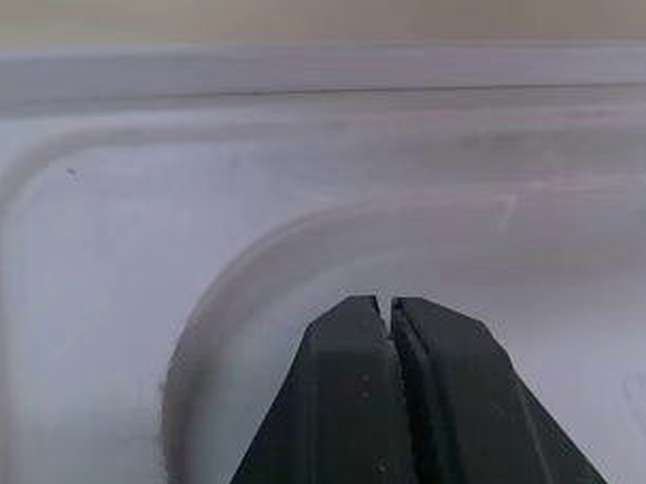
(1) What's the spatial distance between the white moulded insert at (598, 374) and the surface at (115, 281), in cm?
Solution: The distance from the white moulded insert at (598, 374) to the surface at (115, 281) is 6.4 cm.
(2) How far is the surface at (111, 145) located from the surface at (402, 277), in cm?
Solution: distance from the surface at (111, 145) to the surface at (402, 277) is roughly 4.2 cm
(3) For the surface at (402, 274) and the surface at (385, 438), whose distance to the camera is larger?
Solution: Of the surface at (402, 274) and the surface at (385, 438), the one with the larger depth is the surface at (402, 274).
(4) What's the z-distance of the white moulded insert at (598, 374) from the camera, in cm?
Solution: Seen from the camera, the white moulded insert at (598, 374) lies at a depth of 11.3 cm.
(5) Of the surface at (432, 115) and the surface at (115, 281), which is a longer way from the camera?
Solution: As for the surface at (432, 115) and the surface at (115, 281), the farther away is the surface at (432, 115).
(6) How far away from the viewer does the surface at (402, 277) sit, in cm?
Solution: The surface at (402, 277) sits 11.3 cm from the camera.
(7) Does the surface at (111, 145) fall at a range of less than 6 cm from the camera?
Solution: No.
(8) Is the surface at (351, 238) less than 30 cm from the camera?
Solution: Yes.
